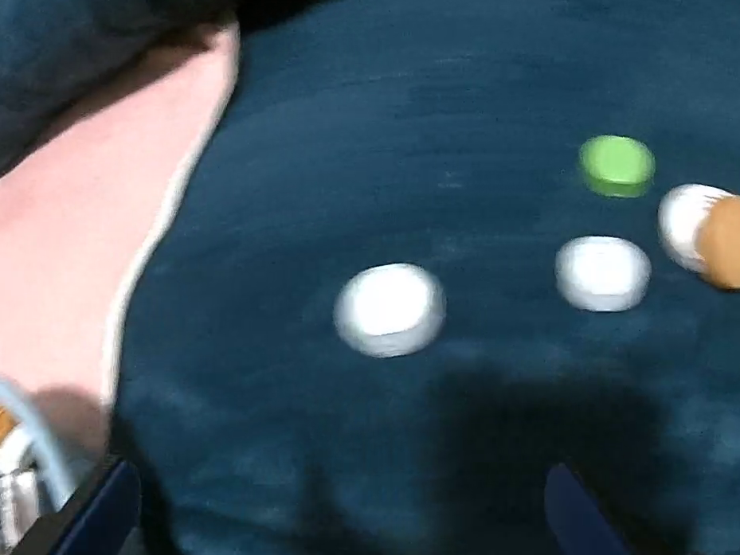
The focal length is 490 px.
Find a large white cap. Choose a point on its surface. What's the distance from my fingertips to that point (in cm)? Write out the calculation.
Where the fingertips would meet: pixel (338, 468), depth ≈ 12.9 cm
Large white cap: pixel (389, 311), depth ≈ 20.4 cm
Forward = object depth - fingertip depth = 20.4 - 12.9 = 7.5 cm
Right of the fingertips ≈ 2.2 cm
Down from the fingertips ≈ -4.5 cm
Total distance = √(forward² + right² + down²) = √(7.5² + 2.2² + (-4.5)²) = 9.0 cm
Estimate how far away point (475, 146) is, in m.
0.237
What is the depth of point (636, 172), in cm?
18.6
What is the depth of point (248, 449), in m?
0.236
